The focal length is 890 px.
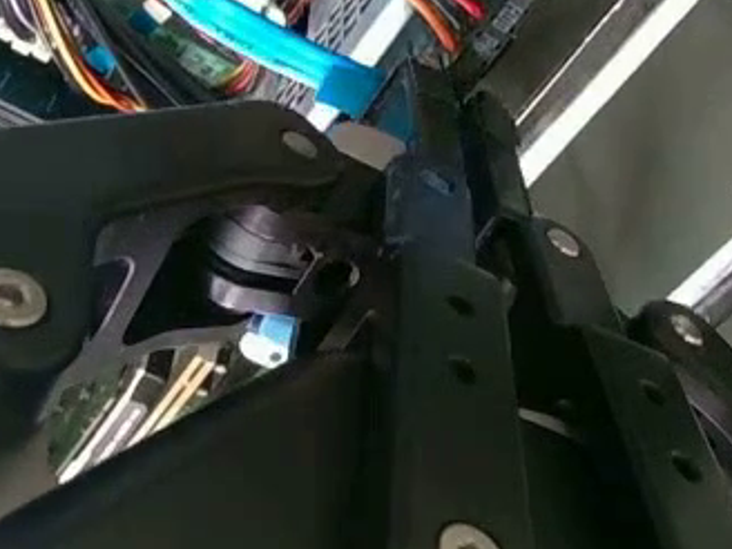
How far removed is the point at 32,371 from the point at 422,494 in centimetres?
3.1

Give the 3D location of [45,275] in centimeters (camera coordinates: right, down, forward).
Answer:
(-2.7, 0.0, 7.5)

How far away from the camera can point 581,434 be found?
0.094 meters

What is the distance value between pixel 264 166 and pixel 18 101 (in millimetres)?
211

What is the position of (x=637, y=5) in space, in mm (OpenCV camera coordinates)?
(48, -48, 153)

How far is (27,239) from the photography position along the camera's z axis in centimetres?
7.7

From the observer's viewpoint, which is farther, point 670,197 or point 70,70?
point 70,70

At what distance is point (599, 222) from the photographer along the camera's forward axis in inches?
10.04

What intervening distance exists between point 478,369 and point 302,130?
4.4cm

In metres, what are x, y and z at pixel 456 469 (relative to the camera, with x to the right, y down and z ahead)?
(0.007, 0.015, 0.072)

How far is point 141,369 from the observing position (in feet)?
1.028

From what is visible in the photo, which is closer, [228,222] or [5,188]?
[5,188]

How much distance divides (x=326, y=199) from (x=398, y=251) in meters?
0.018

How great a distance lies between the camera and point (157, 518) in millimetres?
66

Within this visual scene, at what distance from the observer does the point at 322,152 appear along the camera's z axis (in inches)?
4.40

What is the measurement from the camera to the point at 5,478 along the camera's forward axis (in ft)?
0.230

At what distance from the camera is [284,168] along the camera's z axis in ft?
0.345

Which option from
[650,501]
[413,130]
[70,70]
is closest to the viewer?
[650,501]

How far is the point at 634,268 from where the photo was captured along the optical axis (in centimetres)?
22.8

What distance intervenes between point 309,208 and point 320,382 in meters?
0.031

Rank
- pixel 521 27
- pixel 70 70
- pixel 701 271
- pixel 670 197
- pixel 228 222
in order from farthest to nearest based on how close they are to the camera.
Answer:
pixel 70 70, pixel 670 197, pixel 701 271, pixel 521 27, pixel 228 222

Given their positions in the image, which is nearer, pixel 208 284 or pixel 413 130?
pixel 208 284
